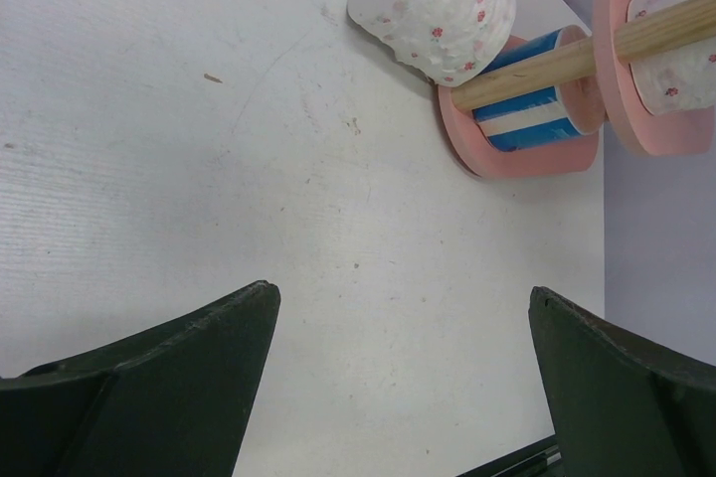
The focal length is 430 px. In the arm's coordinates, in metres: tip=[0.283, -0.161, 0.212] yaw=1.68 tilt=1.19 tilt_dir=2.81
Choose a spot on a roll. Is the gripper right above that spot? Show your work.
Roll: at (557, 113)
Going straight down, the gripper lands at: (190, 290)
Offset right in the image ≈ 0.279 m
Offset up in the image ≈ 0.174 m
Image right, in the arm's axes = (cos(yaw), sin(yaw)) = (cos(1.68), sin(1.68)) = (-0.109, 0.994)
Image up, in the arm's axes = (-sin(yaw), cos(yaw)) = (-0.994, -0.109)
Move = offset right × image right + offset up × image up = 0.279 × (-0.109, 0.994) + 0.174 × (-0.994, -0.109) = (-0.203, 0.258) m
New position = tip + move = (0.283, -0.161) + (-0.203, 0.258) = (0.080, 0.097) m
Length of the move = √((-0.203)² + 0.258²) = 0.328 m
Lined up (within 0.02 m)? 0.328 ≥ 0.02, so no
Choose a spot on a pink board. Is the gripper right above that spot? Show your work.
Pink board: at (674, 133)
Going straight down, the gripper lands at: (190, 290)
Offset right in the image ≈ 0.389 m
Offset up in the image ≈ 0.166 m
Image right, in the arm's axes = (cos(yaw), sin(yaw)) = (cos(1.68), sin(1.68)) = (-0.109, 0.994)
Image up, in the arm's axes = (-sin(yaw), cos(yaw)) = (-0.994, -0.109)
Move = offset right × image right + offset up × image up = 0.389 × (-0.109, 0.994) + 0.166 × (-0.994, -0.109) = (-0.207, 0.369) m
New position = tip + move = (0.283, -0.161) + (-0.207, 0.369) = (0.076, 0.208) m
Length of the move = √((-0.207)² + 0.369²) = 0.423 m
Lined up (within 0.02 m)? 0.423 ≥ 0.02, so no
